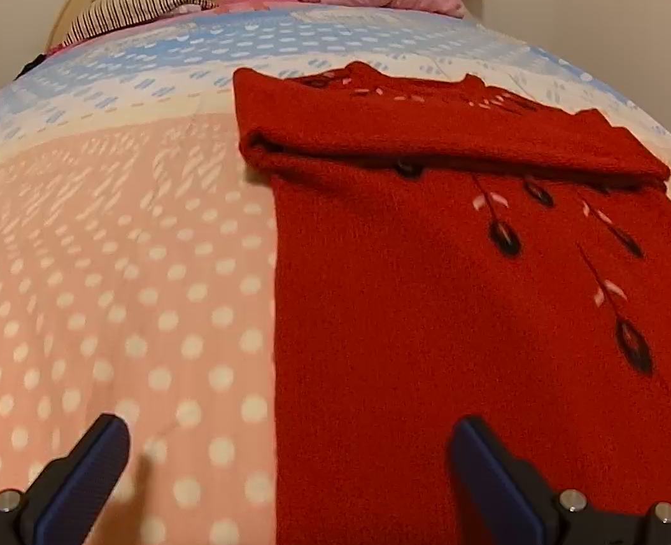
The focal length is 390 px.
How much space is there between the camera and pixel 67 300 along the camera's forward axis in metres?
0.161

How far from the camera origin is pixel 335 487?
0.351 feet

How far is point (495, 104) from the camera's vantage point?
0.375m

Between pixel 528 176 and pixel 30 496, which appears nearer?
pixel 30 496

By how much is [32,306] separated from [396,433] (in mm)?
185

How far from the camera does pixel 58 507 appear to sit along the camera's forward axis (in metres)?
0.054

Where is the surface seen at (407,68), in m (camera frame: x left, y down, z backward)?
(-0.101, -0.267, -0.456)

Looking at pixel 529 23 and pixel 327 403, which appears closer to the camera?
pixel 327 403

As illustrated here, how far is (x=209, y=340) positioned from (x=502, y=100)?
0.410 metres

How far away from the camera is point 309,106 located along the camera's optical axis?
26.6 centimetres

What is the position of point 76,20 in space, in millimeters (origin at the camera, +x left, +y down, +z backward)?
(950, -1029, -1030)

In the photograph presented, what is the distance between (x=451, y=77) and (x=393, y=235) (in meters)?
0.376

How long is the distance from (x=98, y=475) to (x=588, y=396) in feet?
0.552

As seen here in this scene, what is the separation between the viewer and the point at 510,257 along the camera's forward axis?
0.584 ft

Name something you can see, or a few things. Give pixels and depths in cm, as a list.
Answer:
- red sweater [457,317]: 15.1 cm
- bed [42,317]: 15.2 cm

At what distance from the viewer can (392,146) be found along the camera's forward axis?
22.8cm

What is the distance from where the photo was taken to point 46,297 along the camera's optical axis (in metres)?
0.162

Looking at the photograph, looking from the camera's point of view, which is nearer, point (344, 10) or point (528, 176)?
point (528, 176)
